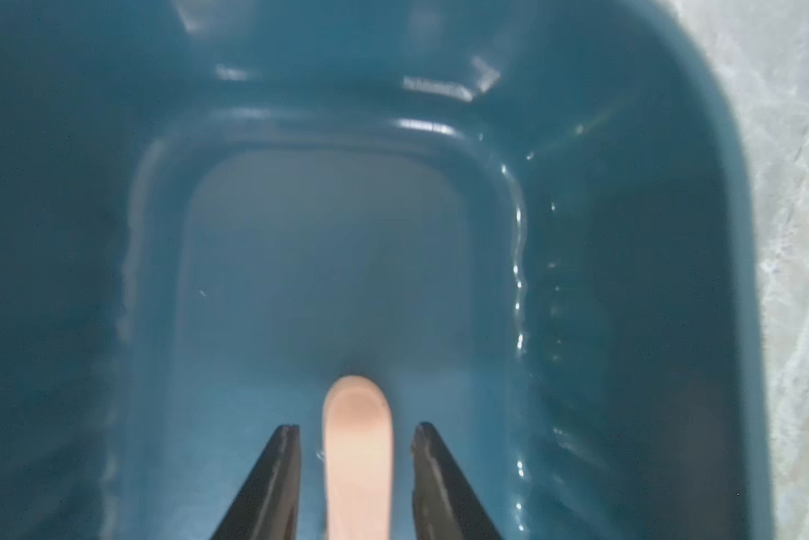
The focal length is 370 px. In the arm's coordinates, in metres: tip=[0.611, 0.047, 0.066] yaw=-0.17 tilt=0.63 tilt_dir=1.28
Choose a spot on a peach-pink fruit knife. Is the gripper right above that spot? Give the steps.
Peach-pink fruit knife: pixel (359, 450)
Where the gripper would land: (350, 411)
Error right in the picture ≈ 0.003 m
Error up in the picture ≈ -0.011 m
Picture right, in the arm's axes = (cos(yaw), sin(yaw)) = (cos(-0.17), sin(-0.17)) = (0.986, -0.169)
Picture up, in the arm's axes = (-sin(yaw), cos(yaw)) = (0.169, 0.986)
Move = error right × picture right + error up × picture up = 0.003 × (0.986, -0.169) + (-0.011) × (0.169, 0.986) = (0.001, -0.011) m
Goal = tip + move = (0.611, 0.047) + (0.001, -0.011) = (0.612, 0.036) m
Distance to move = √(0.001² + (-0.011)²) = 0.011 m
Lined up (within 0.02 m)? 0.011 < 0.02, so yes
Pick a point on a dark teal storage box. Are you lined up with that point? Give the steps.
Dark teal storage box: pixel (10, 220)
Where the gripper would land: (350, 411)
Error right in the picture ≈ -0.081 m
Error up in the picture ≈ 0.049 m
Picture right, in the arm's axes = (cos(yaw), sin(yaw)) = (cos(-0.17), sin(-0.17)) = (0.986, -0.169)
Picture up, in the arm's axes = (-sin(yaw), cos(yaw)) = (0.169, 0.986)
Move = error right × picture right + error up × picture up = -0.081 × (0.986, -0.169) + 0.049 × (0.169, 0.986) = (-0.072, 0.062) m
Goal = tip + move = (0.611, 0.047) + (-0.072, 0.062) = (0.539, 0.109) m
Distance to move = √((-0.072)² + 0.062²) = 0.095 m
Lined up (within 0.02 m)? 0.095 ≥ 0.02, so no
